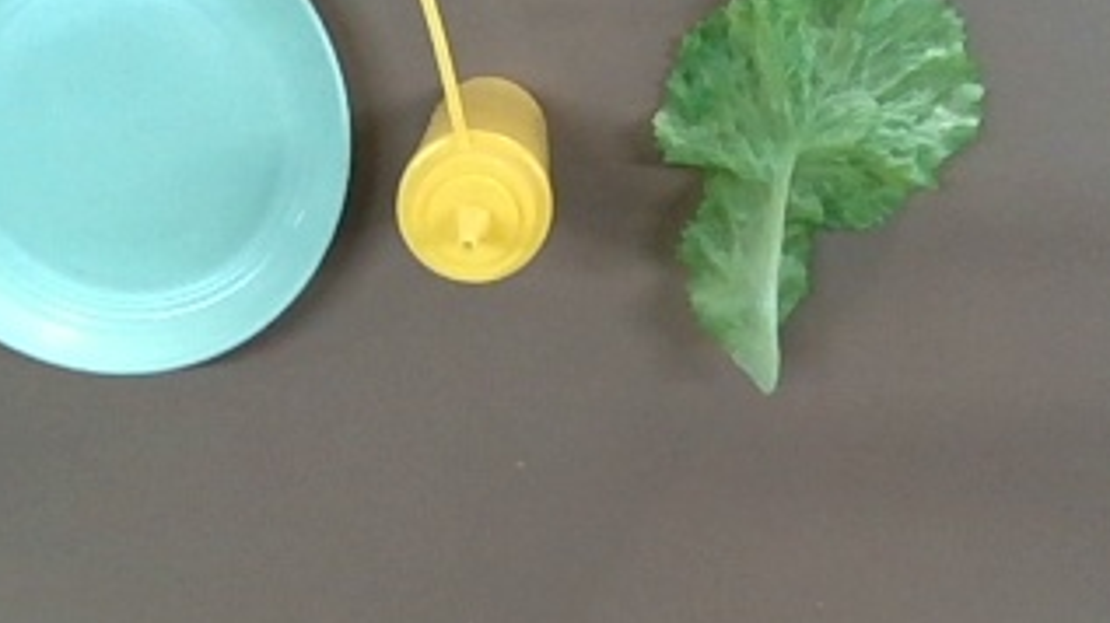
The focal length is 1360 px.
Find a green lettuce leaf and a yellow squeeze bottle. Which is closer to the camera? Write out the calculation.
Green lettuce leaf: at (821, 96), depth ≈ 52.2 cm
Yellow squeeze bottle: at (477, 180), depth ≈ 40.5 cm
Comparison: 40.5 < 52.2
Closer: yellow squeeze bottle
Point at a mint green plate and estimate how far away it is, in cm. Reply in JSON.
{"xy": [96, 78], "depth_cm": 54.6}
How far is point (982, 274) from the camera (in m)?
0.557
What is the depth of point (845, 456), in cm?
58.2
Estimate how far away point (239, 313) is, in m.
0.558
